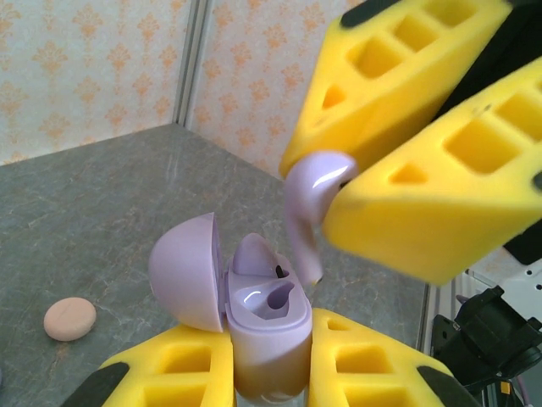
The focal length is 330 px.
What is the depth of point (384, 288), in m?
0.586
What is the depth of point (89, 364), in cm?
34.2
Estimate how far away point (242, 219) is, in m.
0.628
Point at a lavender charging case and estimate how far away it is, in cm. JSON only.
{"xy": [243, 298], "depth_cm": 7.9}
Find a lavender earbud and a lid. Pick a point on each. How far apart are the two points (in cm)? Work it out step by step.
Lavender earbud: pixel (315, 180), depth ~ 6.5 cm
Lid: pixel (185, 262), depth ~ 7.1 cm
Offset in the image plane ~ 3.2 cm
Depth offset = 7.1 - 6.5 = 0.6 cm
Distance = sqrt(offset in the image plane**2 + depth offset**2) = sqrt(3.2**2 + 0.6**2) = 3.3 cm
